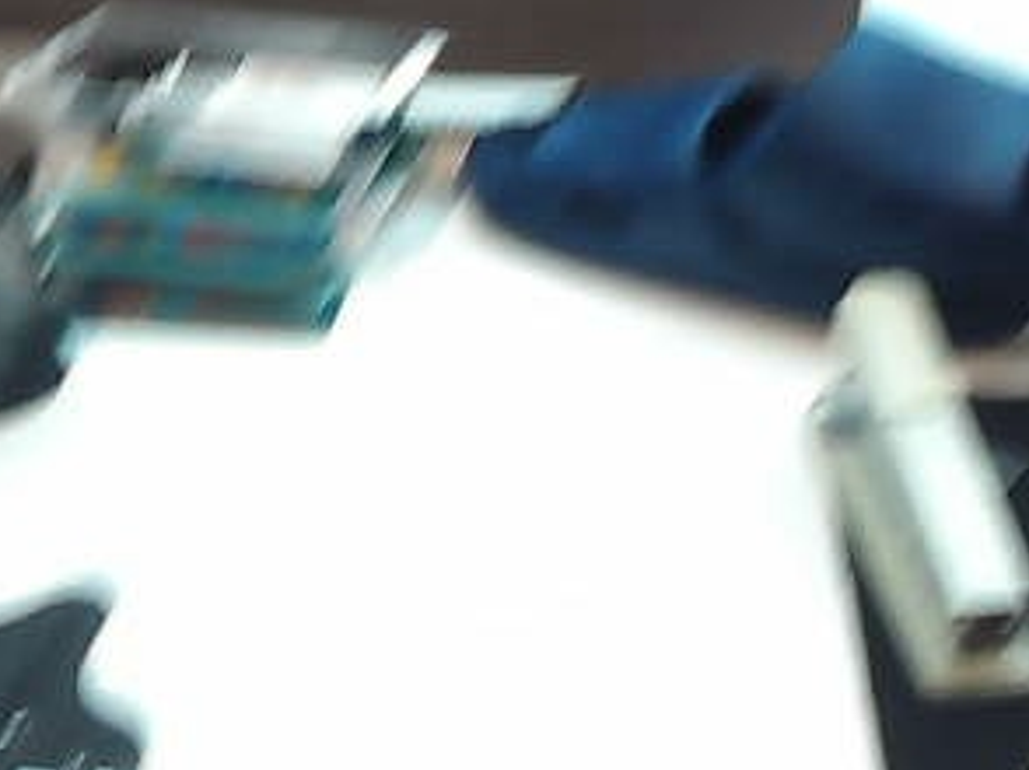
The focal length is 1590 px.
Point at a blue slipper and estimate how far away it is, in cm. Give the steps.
Pixel: (750, 187)
Endpoints: (800, 310), (874, 22)
Span in pixels = √((874 − 800)² + (310 − 22)²) = 297 px
Real span ≈ 12.0 cm
Depth = focal length × real span / span in pixels = 1590 × 12.0 / 297 = 64.2 cm
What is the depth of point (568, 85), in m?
0.838
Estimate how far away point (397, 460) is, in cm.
60.3
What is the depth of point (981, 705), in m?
0.484
